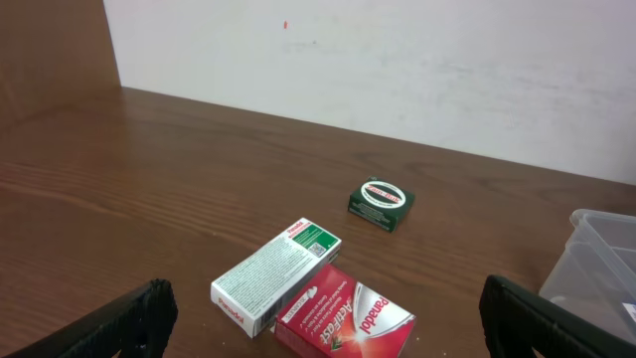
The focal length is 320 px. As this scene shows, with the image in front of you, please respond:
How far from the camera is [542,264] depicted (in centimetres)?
36.3

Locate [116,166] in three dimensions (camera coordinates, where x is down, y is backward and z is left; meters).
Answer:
(-0.018, -0.431, 0.274)

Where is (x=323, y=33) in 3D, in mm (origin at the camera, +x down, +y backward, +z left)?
(-246, -541, -5)

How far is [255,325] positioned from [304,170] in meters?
0.266

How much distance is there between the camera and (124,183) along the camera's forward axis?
0.401 m

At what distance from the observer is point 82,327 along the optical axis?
2.61 inches

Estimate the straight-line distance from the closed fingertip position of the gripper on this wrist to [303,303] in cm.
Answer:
16.9

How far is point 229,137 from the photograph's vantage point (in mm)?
538

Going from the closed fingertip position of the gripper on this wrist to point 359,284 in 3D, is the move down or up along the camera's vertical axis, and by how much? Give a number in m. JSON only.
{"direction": "down", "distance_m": 0.055}

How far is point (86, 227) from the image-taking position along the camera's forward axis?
332 mm

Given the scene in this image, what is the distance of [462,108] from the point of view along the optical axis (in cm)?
55.1

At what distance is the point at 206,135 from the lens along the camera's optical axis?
536mm

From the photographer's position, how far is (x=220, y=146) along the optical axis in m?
0.508

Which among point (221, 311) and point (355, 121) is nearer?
point (221, 311)

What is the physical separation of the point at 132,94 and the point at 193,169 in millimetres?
331

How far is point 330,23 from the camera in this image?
0.530m

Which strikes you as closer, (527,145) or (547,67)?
(547,67)

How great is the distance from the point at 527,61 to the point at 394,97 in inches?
8.20

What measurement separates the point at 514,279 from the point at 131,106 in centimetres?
66.2

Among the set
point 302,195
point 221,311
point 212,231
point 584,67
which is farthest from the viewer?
point 584,67

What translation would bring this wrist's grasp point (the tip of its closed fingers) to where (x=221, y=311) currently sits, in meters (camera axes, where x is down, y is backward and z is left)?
(0.077, -0.174, 0.082)

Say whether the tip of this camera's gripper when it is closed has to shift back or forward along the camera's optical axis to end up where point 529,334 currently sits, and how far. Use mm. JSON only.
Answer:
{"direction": "back", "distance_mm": 26}

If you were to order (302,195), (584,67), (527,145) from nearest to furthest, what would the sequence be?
(302,195), (584,67), (527,145)

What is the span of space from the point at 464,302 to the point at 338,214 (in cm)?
16.6

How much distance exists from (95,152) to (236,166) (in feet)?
0.651

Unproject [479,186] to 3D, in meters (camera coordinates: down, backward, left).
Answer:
(0.010, -0.494, -0.244)

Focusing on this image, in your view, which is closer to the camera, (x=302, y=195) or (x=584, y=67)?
(x=302, y=195)
